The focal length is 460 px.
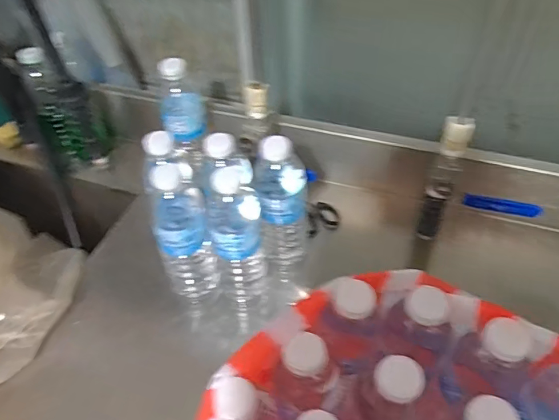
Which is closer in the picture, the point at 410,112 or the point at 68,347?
the point at 68,347

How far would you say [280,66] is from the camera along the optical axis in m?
0.758

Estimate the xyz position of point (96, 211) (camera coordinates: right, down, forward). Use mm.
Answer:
(-313, 2, 781)

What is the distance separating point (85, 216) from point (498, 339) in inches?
26.04

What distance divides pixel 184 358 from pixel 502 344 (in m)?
0.445

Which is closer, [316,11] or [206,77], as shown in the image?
[316,11]

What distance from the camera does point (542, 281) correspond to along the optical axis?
27.82 inches

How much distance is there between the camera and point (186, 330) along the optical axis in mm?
634

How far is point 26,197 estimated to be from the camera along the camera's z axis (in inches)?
44.60

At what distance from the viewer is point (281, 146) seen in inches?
20.08

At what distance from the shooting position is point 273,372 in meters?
0.378

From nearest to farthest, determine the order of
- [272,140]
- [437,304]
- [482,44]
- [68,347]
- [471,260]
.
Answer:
1. [437,304]
2. [272,140]
3. [68,347]
4. [482,44]
5. [471,260]

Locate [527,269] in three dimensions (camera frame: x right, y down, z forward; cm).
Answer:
(38.4, 9.1, 70.5)

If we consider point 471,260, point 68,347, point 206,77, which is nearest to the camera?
point 68,347

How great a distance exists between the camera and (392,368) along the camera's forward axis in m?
0.329

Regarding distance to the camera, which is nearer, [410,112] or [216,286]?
[216,286]

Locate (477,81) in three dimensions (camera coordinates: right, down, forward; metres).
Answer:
(0.294, -0.190, 0.677)

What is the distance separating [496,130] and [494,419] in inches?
19.27

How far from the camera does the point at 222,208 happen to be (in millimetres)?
490

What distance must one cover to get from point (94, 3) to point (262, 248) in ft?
1.802

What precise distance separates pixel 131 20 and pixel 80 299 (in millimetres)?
520

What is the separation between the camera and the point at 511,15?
62.3 centimetres

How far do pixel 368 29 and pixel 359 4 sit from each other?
0.129 feet
